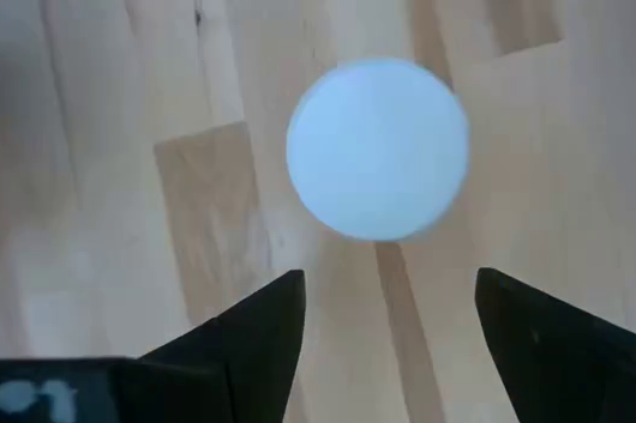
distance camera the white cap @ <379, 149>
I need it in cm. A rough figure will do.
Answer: I'd estimate 11 centimetres.
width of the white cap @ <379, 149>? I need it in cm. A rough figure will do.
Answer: About 5 centimetres.
